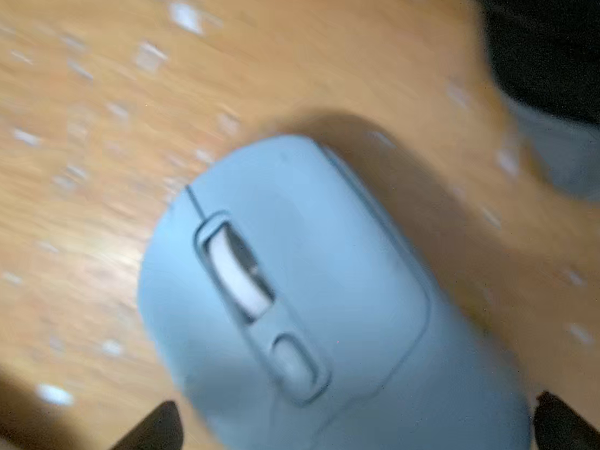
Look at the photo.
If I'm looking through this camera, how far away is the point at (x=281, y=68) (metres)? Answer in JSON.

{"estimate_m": 0.094}

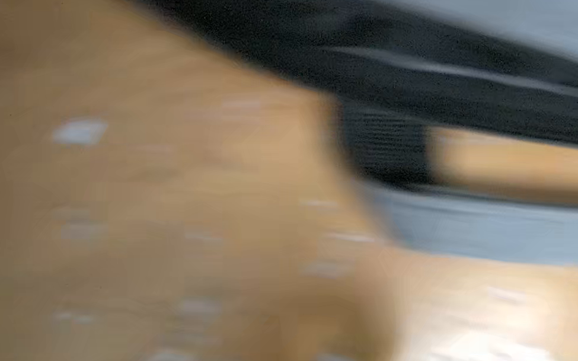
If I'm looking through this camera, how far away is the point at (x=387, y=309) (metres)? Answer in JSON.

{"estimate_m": 0.117}

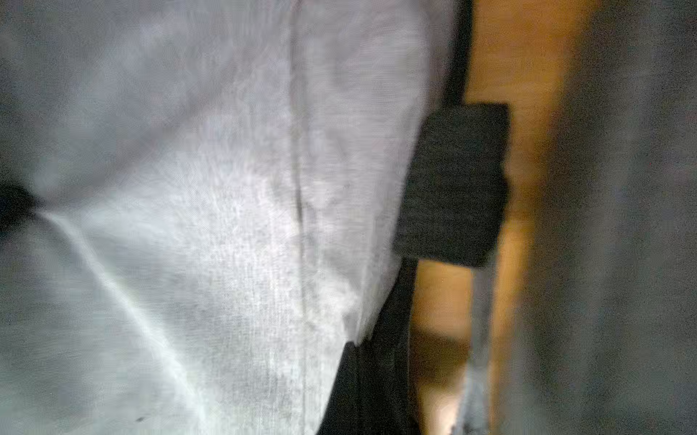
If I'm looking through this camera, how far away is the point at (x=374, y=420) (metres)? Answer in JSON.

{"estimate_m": 0.061}

